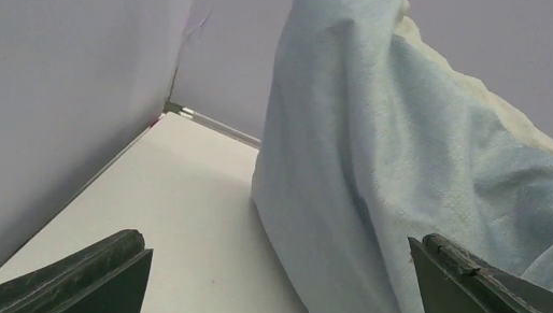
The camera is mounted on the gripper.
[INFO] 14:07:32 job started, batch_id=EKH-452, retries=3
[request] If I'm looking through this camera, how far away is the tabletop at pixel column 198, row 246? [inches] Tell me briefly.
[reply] It's roughly 22.4 inches from the lens.
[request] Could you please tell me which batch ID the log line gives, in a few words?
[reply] Batch ID EKH-452
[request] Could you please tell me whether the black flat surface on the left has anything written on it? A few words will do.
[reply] That surface is white, with no visible writing.
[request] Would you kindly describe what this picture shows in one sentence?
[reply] A light blue cloth with a cream-coloured part hangs in folds over a white surface beside grey walls, with two dark gripper fingers at the bottom edge.
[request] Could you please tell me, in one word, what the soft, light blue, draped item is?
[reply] Cloth
